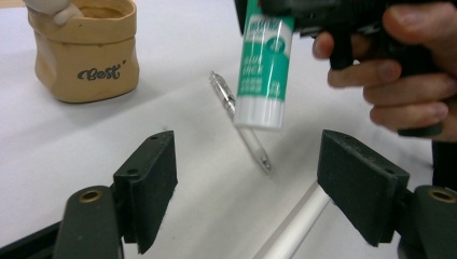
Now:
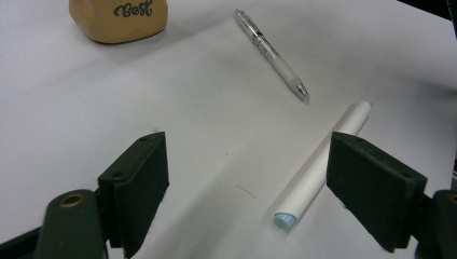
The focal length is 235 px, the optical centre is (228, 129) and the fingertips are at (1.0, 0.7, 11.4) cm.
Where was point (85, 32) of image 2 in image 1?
[49, 92]
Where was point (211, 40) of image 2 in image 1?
[182, 102]
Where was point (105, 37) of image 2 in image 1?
[68, 97]
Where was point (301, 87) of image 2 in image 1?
[265, 160]
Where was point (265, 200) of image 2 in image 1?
out of view
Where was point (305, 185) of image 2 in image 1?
out of view
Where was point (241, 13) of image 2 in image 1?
[216, 76]
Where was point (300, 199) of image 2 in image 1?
out of view
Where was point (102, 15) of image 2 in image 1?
[66, 79]
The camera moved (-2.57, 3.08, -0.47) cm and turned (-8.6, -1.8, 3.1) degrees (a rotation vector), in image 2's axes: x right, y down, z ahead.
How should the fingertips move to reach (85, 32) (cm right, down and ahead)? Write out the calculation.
Same point in image 1: (49, 92)
Lens distortion: small
Corrected for the turn = (49, 92) rotated by (8.6, 1.8, -3.1) degrees = (52, 66)
Shift in y = 66 - 32 = 34 px
Pixels from centre = 66 - 129 = -63 px
Depth = (focal length * move down - pixels from centre * move ahead) / shift = (235 * 3.08 - (-63) * (-0.47)) / 34 = (723.8 - 29.61) / 34 = 694.19 / 34 = 20.4 cm
Right of the camera ≈ -12.6 cm
Down from the camera ≈ -8.5 cm
Offset = (right, down, depth) - fingertips = (-12.6, -8.5, 20.4) - (1.0, 0.7, 11.4) = (-13.6, -9.2, 9.0) cm
Between the fingers? no
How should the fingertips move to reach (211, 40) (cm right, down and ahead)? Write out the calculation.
Same point in image 1: (182, 102)
Lens distortion: small
Corrected for the turn = (182, 102) rotated by (8.6, 1.8, -3.1) degrees = (186, 68)
Shift in y = 68 - 40 = 28 px
Pixels from centre = 68 - 129 = -61 px
Depth = (focal length * move down - pixels from centre * move ahead) / shift = (235 * 3.08 - (-61) * (-0.47)) / 28 = (723.8 - 28.67) / 28 = 695.13 / 28 = 24.8 cm
Right of the camera = (x - centre x) * depth / focal length = (211 - 228) * 24.8 / 235 = -1.8 cm
Down from the camera = (y - centre y) * depth / focal length = (40 - 129) * 24.8 / 235 = -9.4 cm
Offset = (right, down, depth) - fingertips = (-1.8, -9.4, 24.8) - (1.0, 0.7, 11.4) = (-2.8, -10.1, 13.4) cm
Between the fingers? no
